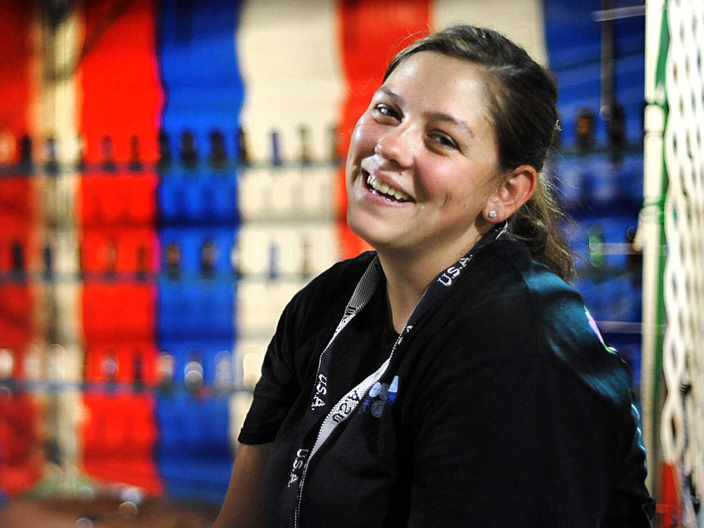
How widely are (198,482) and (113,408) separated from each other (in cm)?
56

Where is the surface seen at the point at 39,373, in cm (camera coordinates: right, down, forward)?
(-142, 50, 317)

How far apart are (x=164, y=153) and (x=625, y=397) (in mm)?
2598

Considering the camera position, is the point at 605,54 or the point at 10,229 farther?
the point at 10,229

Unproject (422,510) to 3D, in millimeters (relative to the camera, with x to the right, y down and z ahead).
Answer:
(77, 271, 771)

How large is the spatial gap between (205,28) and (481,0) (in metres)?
1.27

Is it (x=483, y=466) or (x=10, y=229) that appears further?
(x=10, y=229)

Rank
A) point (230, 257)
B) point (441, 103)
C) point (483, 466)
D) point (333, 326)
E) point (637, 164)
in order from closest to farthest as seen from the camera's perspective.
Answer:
point (483, 466), point (441, 103), point (333, 326), point (637, 164), point (230, 257)

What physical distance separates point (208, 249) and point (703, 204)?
216 centimetres

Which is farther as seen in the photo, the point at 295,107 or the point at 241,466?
the point at 295,107

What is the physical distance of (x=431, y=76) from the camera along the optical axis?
91 cm

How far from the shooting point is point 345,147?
3.02 m

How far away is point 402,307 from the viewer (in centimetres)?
102

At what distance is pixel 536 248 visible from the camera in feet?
3.47

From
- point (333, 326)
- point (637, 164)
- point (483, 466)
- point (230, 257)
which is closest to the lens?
point (483, 466)

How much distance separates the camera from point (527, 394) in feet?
2.43

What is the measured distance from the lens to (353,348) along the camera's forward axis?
1011 millimetres

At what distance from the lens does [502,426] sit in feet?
2.42

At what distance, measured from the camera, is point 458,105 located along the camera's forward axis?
2.95ft

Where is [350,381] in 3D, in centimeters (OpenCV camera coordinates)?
(0, 16, 97)

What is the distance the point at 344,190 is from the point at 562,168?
957mm

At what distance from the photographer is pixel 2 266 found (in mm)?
3323

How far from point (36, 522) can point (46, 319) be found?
97 centimetres
